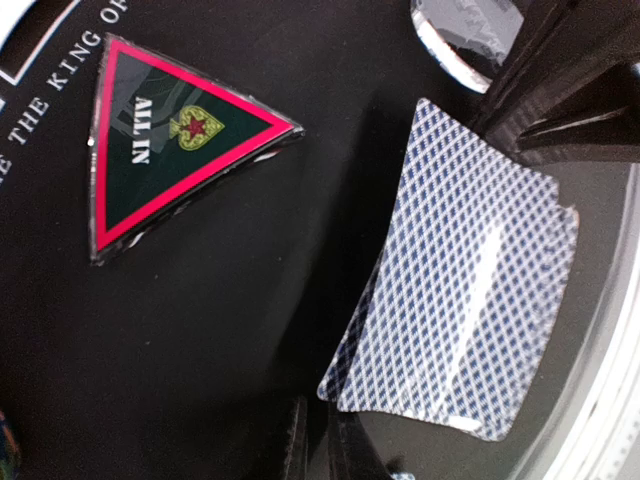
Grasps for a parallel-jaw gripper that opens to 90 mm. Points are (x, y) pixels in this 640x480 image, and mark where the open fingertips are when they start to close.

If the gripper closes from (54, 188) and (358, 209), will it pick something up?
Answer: No

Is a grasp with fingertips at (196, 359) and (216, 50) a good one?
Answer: No

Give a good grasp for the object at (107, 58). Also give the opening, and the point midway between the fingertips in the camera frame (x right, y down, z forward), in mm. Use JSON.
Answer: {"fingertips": [[108, 305], [195, 32]], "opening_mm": 84, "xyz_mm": [-47, -22, 84]}

